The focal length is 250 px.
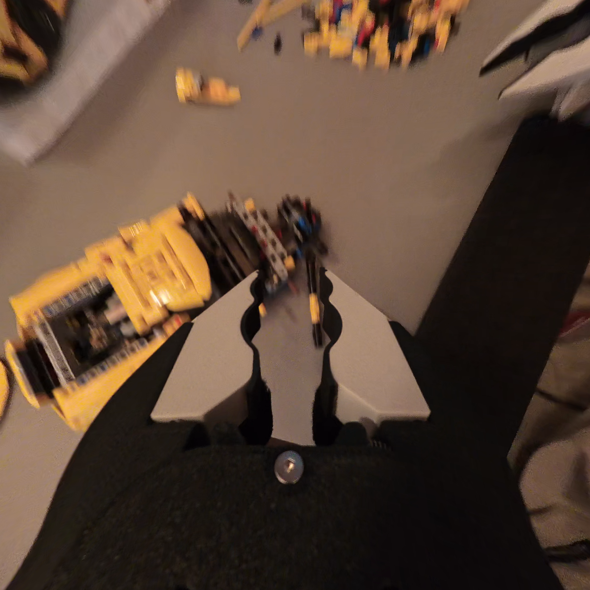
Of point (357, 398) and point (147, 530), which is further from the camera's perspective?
point (357, 398)

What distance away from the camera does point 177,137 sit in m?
0.265

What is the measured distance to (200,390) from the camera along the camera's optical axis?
0.225 ft

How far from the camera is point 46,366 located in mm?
192

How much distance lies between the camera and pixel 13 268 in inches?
9.71

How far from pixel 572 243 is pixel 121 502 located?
33.1 centimetres

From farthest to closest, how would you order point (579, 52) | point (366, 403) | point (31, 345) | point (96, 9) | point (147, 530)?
point (96, 9), point (31, 345), point (579, 52), point (366, 403), point (147, 530)

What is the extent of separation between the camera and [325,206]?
24.8cm

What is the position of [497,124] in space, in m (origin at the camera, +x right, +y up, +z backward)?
(0.210, 0.177, -0.257)

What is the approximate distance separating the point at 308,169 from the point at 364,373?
0.237 metres

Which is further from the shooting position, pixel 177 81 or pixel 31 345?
pixel 177 81

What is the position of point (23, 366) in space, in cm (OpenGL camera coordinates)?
(-20.5, -5.4, -18.7)

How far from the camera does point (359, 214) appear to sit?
24.6 centimetres

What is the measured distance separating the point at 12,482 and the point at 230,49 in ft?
1.575

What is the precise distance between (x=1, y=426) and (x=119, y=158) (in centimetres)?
27.8

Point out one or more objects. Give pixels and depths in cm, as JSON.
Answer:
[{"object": "grey table", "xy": [367, 159], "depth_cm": 25.5}]

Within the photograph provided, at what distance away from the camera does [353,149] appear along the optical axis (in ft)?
0.845

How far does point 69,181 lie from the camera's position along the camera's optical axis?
260 mm
